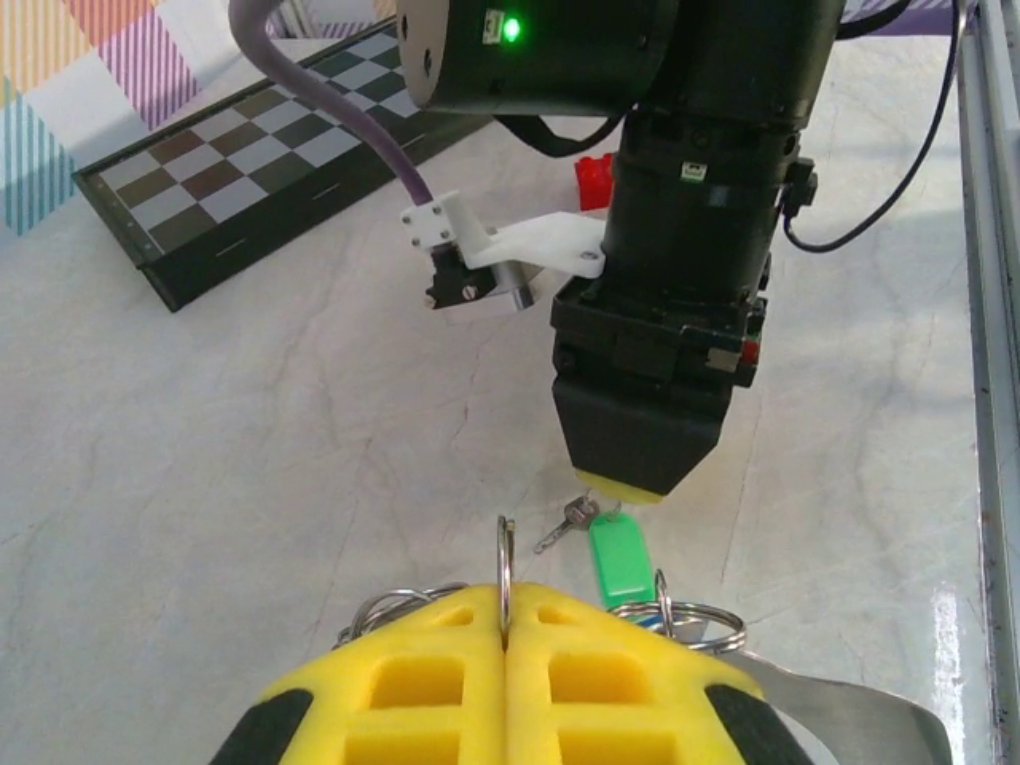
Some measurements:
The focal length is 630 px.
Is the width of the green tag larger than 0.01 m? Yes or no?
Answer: yes
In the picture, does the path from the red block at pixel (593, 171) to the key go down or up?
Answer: down
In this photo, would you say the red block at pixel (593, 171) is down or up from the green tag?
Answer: up
